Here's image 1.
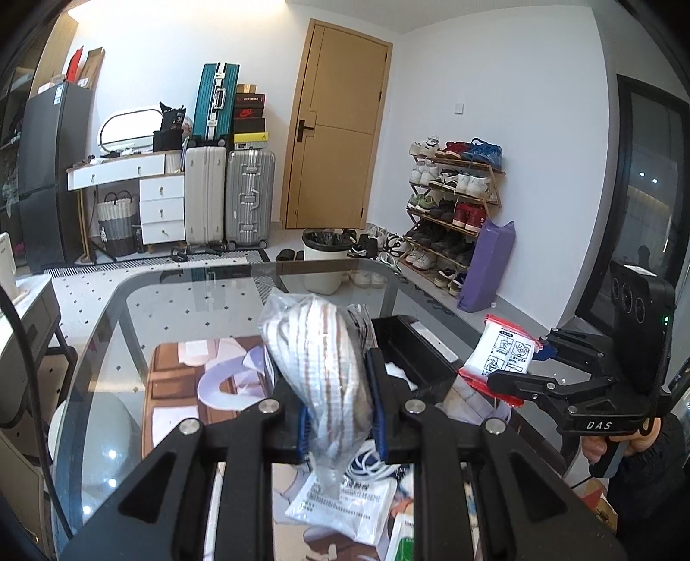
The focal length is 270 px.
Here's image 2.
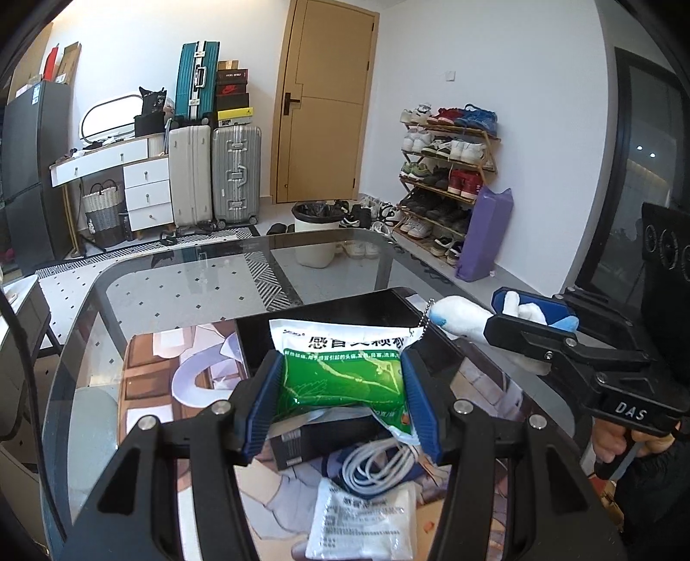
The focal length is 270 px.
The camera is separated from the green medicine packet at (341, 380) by 0.1 m.
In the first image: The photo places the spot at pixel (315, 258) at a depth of 1.3 m.
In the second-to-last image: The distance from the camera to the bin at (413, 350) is 0.3 m.
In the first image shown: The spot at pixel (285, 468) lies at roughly 0.2 m from the camera.
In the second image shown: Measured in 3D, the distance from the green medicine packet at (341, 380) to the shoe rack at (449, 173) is 1.8 m.
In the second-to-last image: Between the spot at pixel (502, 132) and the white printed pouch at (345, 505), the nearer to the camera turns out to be the white printed pouch at (345, 505).
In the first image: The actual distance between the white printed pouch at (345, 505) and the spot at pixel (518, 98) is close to 2.0 m.
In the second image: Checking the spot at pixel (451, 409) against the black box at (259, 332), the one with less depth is the spot at pixel (451, 409).
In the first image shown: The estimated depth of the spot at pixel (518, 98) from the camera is 1.1 m.
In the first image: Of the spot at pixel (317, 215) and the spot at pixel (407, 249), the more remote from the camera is the spot at pixel (317, 215).
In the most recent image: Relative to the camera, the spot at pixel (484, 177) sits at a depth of 1.3 m.
